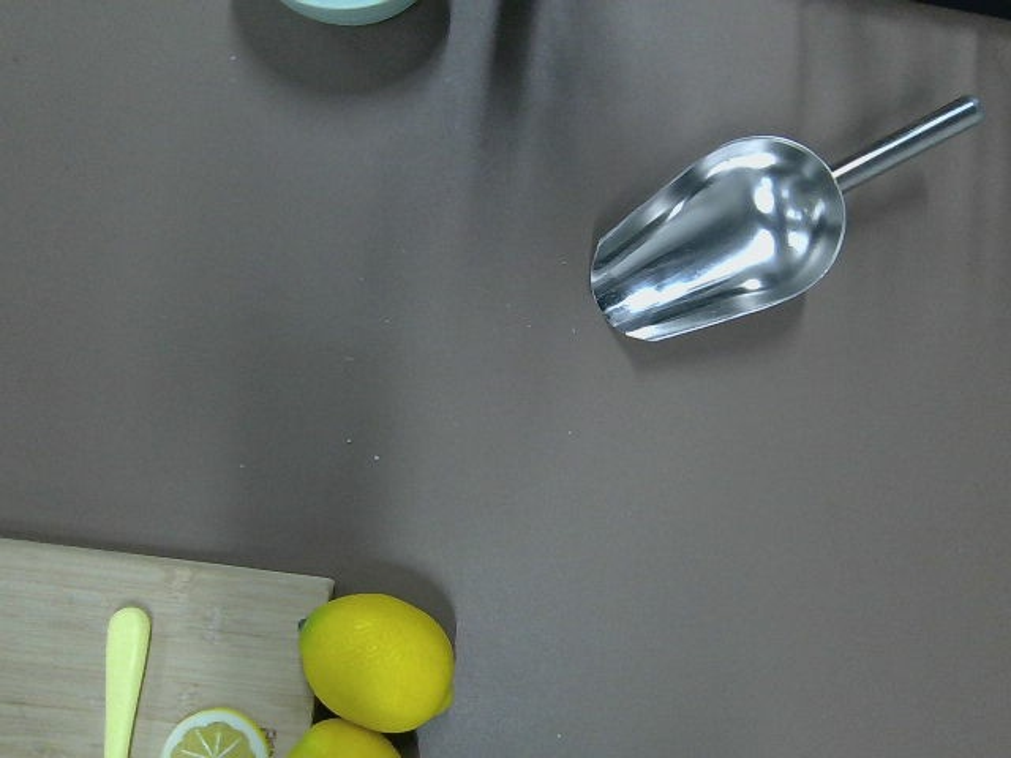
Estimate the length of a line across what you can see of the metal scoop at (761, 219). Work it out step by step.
Physical size: about 23.8 cm
Edge pixels: (603, 314), (966, 96)
Size in the image = sqrt((966 - 603)^2 + (314 - 96)^2) = 423 px
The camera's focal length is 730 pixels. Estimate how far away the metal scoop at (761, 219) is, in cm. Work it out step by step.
Depth = focal length * physical size / size in the image = 730 * 23.8 / 423 = 41.1 cm
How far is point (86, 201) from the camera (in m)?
0.439
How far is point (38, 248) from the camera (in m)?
0.436
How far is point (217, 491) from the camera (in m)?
0.432
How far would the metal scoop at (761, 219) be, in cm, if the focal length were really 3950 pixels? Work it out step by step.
Depth = focal length * physical size / size in the image = 3950 * 23.8 / 423 = 222.2 cm
